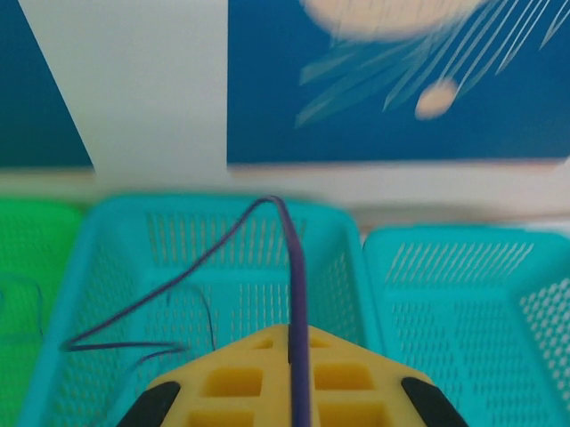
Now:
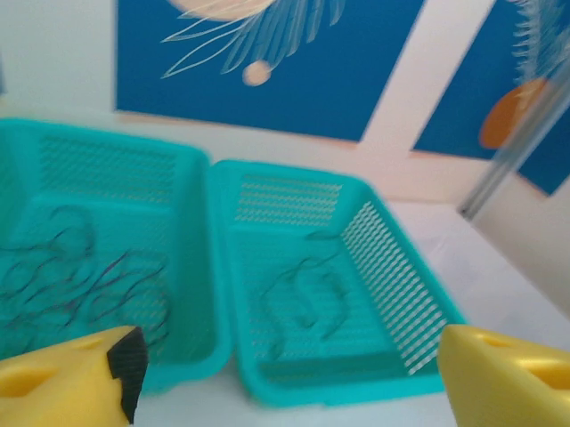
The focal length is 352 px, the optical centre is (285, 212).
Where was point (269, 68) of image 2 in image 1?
[456, 92]
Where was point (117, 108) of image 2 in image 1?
[228, 161]
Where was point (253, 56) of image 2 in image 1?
[435, 79]
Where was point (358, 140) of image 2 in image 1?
[562, 160]
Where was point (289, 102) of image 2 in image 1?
[473, 130]
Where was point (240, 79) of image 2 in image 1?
[412, 113]
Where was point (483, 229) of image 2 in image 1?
out of view
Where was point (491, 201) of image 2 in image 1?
out of view
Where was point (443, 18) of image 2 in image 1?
out of view
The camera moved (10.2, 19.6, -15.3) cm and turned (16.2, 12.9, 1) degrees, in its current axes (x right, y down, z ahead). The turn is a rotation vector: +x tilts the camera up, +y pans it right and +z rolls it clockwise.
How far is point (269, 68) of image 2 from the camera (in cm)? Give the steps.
Same point in image 1: (456, 92)
Lens distortion: small
With the camera's turn undone = (456, 92) rotated by (-16.2, -12.9, -1) degrees = (359, 199)
Disparity in y = 199 - 68 = 131 px
Pixels from centre = 199 - 212 = -13 px
Depth = (focal length * move down - pixels from centre * move ahead) / disparity = (352 * 19.6 - (-13) * (-15.3)) / 131 = (6899.2 - 198.9) / 131 = 6700.3 / 131 = 51.1 cm
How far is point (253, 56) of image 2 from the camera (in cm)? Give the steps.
Same point in image 1: (435, 79)
Lens distortion: small
With the camera's turn undone = (435, 79) rotated by (-16.2, -12.9, -1) degrees = (341, 188)
Disparity in y = 188 - 56 = 132 px
Pixels from centre = 188 - 212 = -24 px
Depth = (focal length * move down - pixels from centre * move ahead) / disparity = (352 * 19.6 - (-24) * (-15.3)) / 132 = (6899.2 - 367.2) / 132 = 6532 / 132 = 49.5 cm
